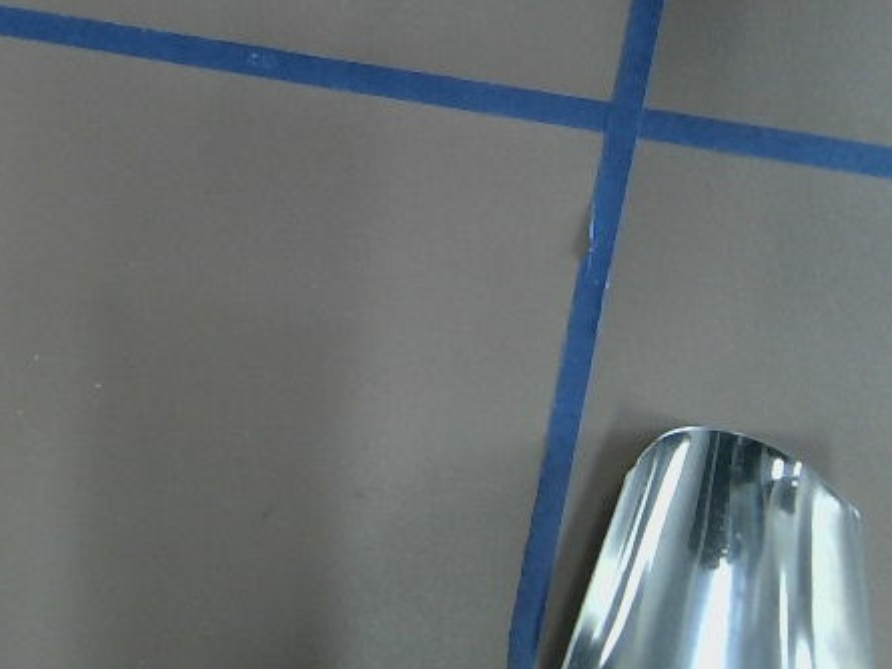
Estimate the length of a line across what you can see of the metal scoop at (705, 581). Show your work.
Physical size ≈ 9.0 cm
Opposite edges: (588, 581), (864, 581)
Size in pixels = 864 - 588 = 276 px
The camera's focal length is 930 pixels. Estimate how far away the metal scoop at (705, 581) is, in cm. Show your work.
Depth = focal length · physical size / size in pixels = 930 · 9.0 / 276 = 30.3 cm
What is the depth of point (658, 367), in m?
0.304
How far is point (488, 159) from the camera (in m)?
0.305
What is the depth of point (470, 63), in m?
0.304
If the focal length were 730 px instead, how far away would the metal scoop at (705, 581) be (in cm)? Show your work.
Depth = focal length · physical size / size in pixels = 730 · 9.0 / 276 = 23.8 cm
